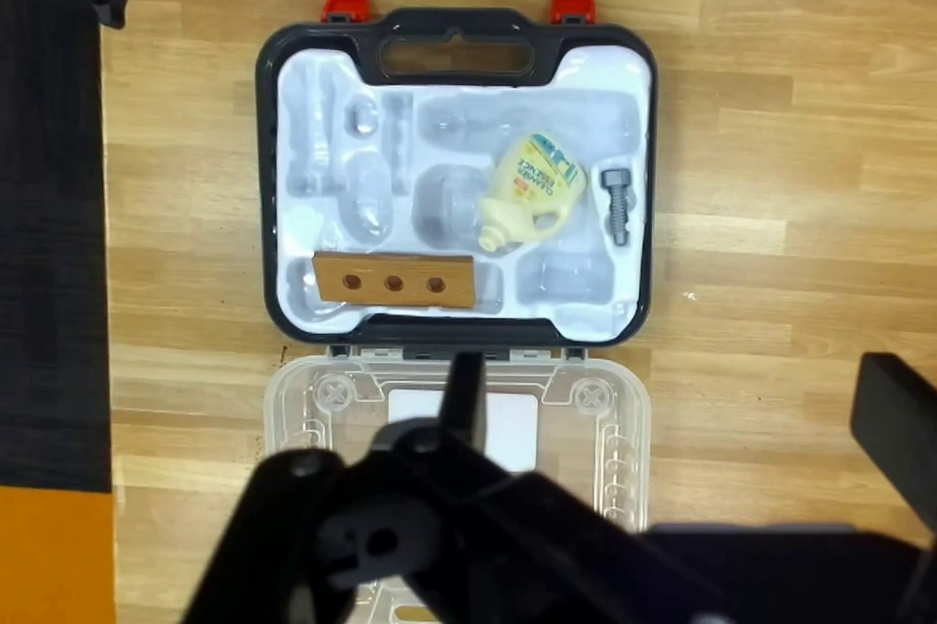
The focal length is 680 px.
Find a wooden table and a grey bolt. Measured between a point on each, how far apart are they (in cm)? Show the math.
Wooden table: at (768, 234), depth ≈ 53.9 cm
Grey bolt: at (617, 205), depth ≈ 48.7 cm
Gap across the image ≈ 12.6 cm
Depth gap = 53.9 − 48.7 = 5.2 cm
Distance = √(gap across the image² + depth gap²) = √(12.6² + 5.2²) = 13.6 cm
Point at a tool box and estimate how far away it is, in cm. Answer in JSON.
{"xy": [267, 199], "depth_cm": 48.5}
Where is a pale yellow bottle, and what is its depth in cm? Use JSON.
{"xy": [533, 189], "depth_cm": 45.8}
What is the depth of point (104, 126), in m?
0.526
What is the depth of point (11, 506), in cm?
134.1
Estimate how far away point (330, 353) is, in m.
0.519
